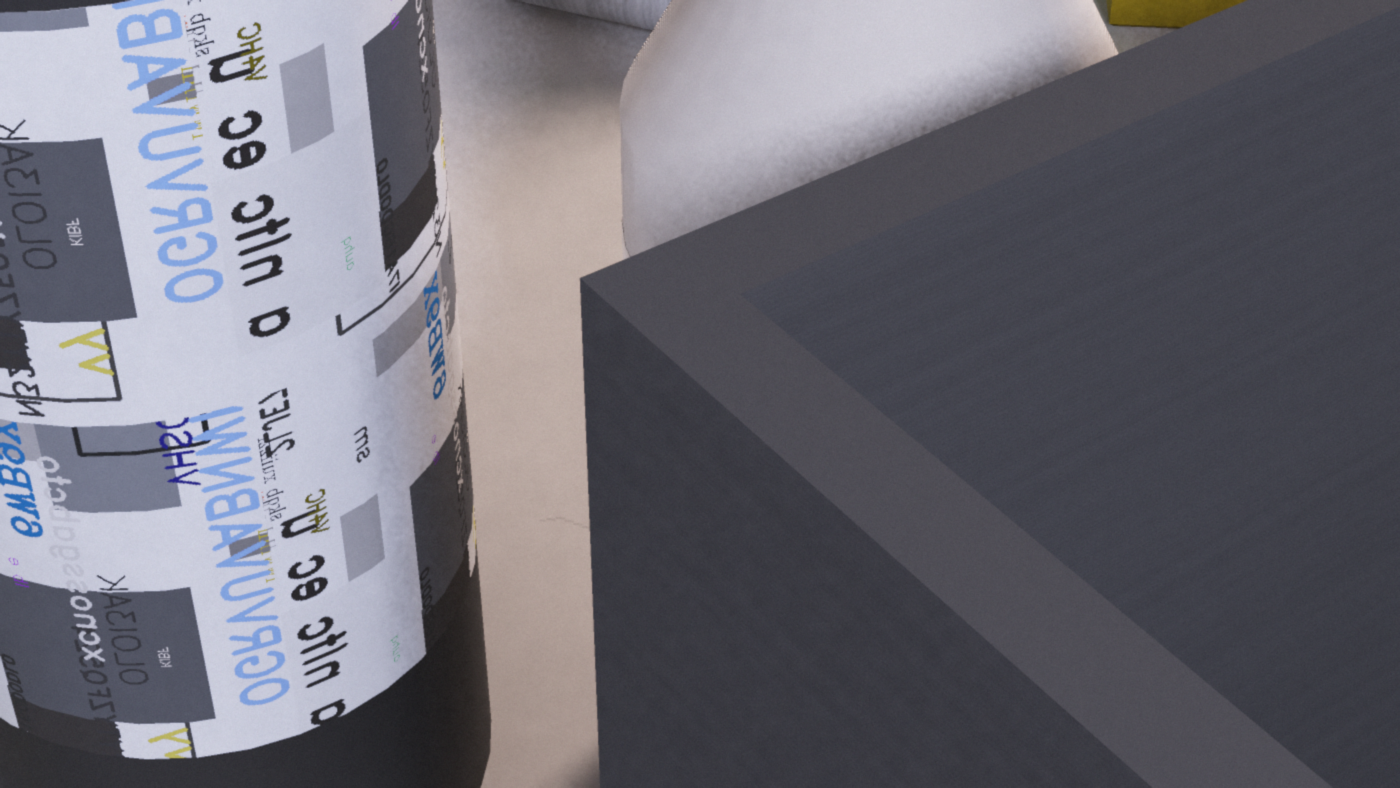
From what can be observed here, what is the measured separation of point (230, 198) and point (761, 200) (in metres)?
0.057

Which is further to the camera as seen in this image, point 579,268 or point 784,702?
point 579,268

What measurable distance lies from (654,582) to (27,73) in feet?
0.330

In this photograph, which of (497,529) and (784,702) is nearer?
(784,702)

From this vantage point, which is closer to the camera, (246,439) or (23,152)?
(23,152)

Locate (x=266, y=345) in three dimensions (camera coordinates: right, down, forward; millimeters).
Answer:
(-49, -6, 261)

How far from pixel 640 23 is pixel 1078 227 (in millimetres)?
340

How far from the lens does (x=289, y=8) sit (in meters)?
0.239

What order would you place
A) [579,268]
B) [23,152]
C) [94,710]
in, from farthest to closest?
[579,268], [94,710], [23,152]

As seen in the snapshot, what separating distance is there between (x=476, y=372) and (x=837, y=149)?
183 millimetres

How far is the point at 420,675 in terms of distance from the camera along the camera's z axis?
312 millimetres

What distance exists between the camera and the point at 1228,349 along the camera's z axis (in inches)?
7.94

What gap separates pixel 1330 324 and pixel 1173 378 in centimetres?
2.1

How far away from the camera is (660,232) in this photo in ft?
0.869

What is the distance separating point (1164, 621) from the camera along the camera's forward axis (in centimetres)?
22.2

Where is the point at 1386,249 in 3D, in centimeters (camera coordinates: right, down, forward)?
(6.2, -1.3, 20.9)

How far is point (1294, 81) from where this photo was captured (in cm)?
18.6

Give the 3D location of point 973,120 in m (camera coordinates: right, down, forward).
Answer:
(0.021, -0.021, 0.176)

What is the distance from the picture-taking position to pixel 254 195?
9.80 inches

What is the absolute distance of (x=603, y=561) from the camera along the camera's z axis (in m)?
0.176

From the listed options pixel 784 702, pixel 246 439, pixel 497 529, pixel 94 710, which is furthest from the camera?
pixel 497 529

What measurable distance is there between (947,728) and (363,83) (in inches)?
5.34

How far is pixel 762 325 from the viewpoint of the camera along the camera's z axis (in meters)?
0.156
